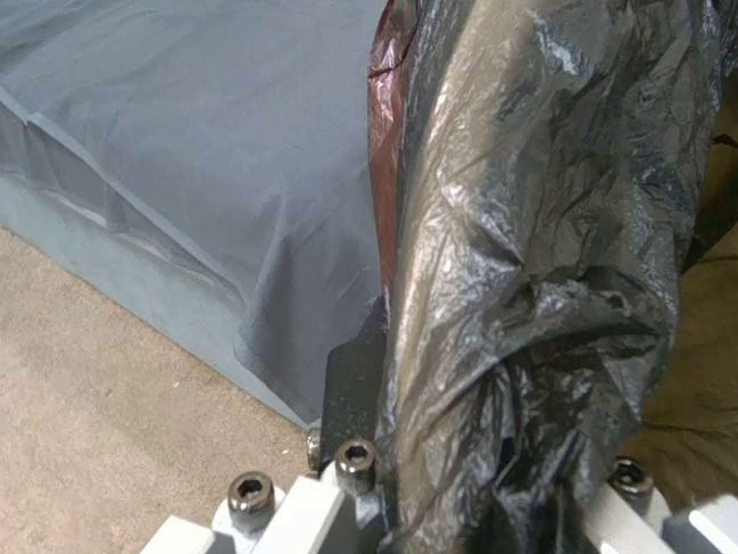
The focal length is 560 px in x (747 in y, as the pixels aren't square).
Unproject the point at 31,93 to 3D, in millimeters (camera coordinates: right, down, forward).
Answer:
(-383, -156, 623)

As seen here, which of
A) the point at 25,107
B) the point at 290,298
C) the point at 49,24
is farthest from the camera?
the point at 49,24

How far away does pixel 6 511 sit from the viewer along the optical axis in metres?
0.658

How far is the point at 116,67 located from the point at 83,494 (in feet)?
1.248

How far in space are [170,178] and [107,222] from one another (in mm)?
185

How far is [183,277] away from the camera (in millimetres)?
599

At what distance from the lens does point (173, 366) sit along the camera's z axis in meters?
0.761

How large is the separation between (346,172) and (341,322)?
100 mm

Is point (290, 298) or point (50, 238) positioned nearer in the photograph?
point (290, 298)

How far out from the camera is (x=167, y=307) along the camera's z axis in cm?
70.1

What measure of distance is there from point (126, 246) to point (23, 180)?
212mm

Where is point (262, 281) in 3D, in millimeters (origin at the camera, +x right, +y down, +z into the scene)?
(-87, 3, 452)

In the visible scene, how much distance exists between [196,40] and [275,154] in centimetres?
23.5

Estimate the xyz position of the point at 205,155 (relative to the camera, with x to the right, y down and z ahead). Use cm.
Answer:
(-14.5, -8.1, 49.1)

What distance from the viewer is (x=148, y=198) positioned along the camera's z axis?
0.517 m

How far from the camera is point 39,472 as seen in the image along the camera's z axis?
2.249ft

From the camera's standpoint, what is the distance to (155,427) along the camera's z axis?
702 millimetres

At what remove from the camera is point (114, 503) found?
0.643m

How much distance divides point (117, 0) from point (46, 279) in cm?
38.6

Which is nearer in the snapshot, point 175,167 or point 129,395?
point 175,167

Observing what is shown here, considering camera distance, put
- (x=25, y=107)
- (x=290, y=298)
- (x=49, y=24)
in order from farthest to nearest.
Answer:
(x=49, y=24), (x=25, y=107), (x=290, y=298)

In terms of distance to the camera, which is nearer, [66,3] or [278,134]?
[278,134]

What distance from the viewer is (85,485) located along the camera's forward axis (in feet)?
2.178
